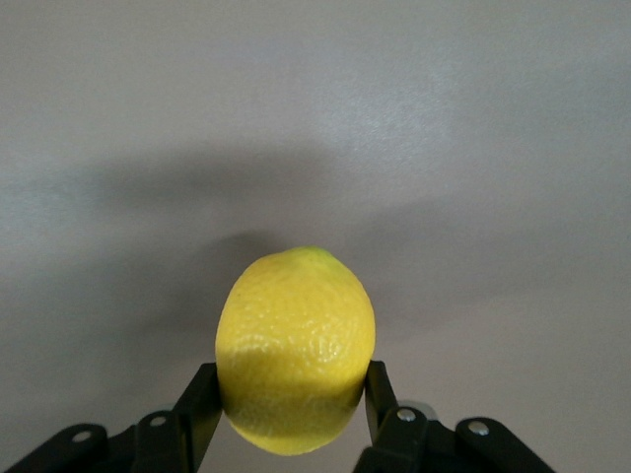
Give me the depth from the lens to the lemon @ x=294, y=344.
Measured from the camera, the lemon @ x=294, y=344 is 12.6 centimeters away.
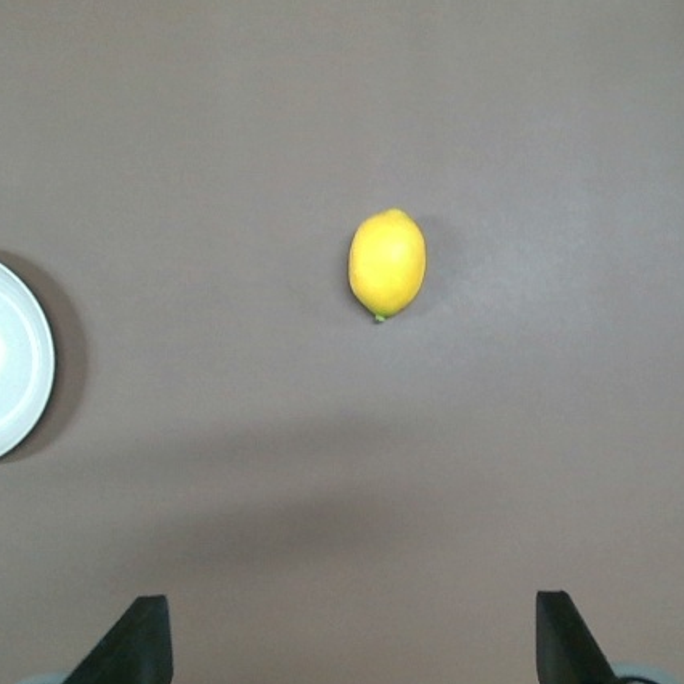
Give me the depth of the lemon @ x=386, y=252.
Measured from the camera, the lemon @ x=386, y=252 is 50.1 centimeters away.
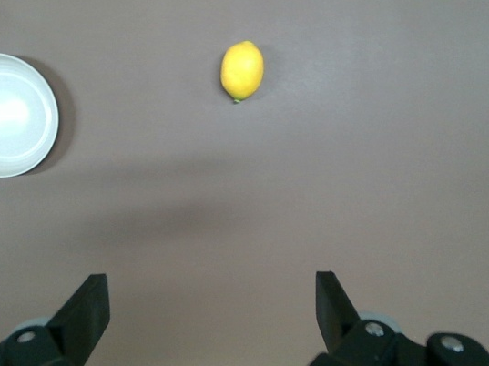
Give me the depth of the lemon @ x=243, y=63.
Measured from the camera, the lemon @ x=243, y=63 is 51.9 centimeters away.
